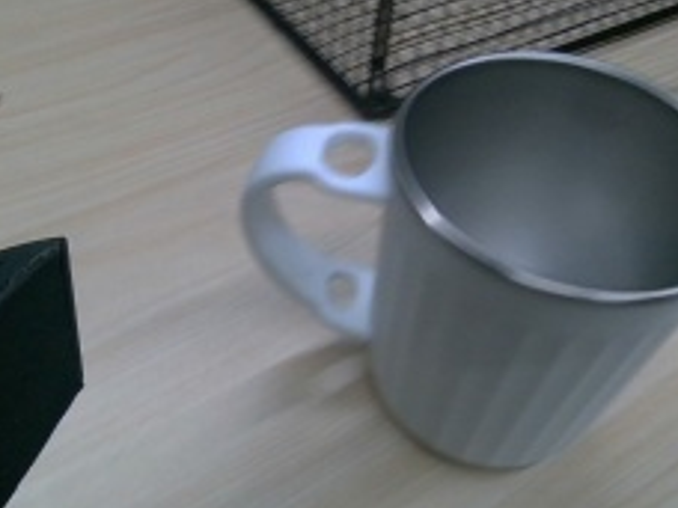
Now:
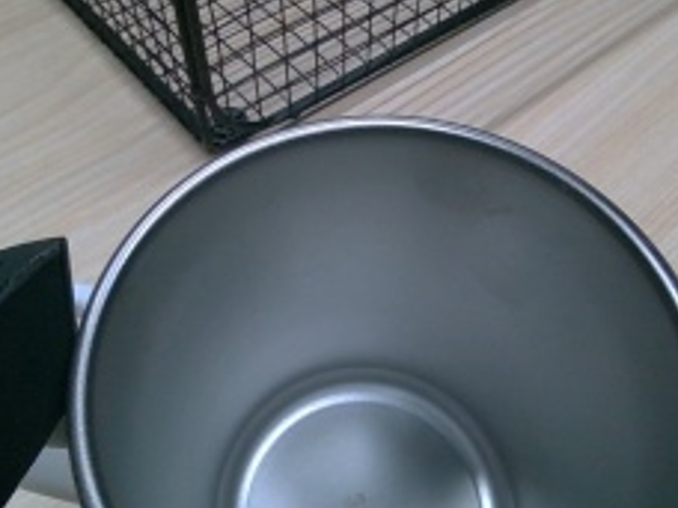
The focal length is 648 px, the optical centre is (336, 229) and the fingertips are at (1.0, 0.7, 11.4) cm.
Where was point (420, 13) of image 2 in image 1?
[543, 36]
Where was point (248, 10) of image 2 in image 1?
[422, 13]
